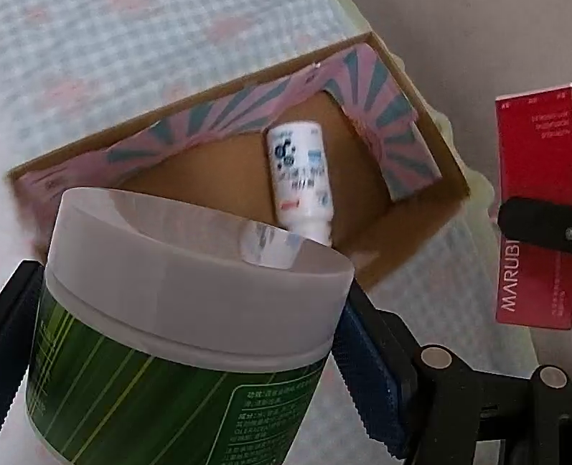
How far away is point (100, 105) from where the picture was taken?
0.327 m

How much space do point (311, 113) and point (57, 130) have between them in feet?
0.721

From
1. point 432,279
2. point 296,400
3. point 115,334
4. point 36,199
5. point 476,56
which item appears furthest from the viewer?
point 476,56

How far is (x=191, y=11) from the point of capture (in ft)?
1.248

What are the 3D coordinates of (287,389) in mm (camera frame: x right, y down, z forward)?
(1, 31, 85)

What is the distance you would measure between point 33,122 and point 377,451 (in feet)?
1.302

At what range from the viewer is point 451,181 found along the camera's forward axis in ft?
1.113

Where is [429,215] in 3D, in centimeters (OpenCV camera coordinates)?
(12.0, -1.1, 35.6)

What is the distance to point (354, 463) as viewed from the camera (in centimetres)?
33.5

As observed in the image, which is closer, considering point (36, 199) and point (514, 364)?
point (36, 199)

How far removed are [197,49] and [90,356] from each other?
1.170 feet

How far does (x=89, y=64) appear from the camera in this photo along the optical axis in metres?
0.330

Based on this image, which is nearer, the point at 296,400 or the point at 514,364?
the point at 296,400

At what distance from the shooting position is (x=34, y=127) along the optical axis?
0.302 m

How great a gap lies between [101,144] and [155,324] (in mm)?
199

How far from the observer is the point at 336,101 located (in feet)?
1.318

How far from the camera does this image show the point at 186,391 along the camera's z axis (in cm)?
7.2

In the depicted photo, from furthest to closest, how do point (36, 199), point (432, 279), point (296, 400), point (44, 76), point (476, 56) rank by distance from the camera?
point (476, 56), point (432, 279), point (44, 76), point (36, 199), point (296, 400)

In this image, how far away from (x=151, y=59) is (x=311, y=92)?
0.145 metres

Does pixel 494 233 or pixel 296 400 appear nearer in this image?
pixel 296 400

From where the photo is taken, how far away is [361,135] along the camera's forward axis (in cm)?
40.0

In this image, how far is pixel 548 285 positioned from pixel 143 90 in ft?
1.073

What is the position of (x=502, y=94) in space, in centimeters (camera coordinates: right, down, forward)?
(33.4, -18.6, 58.4)
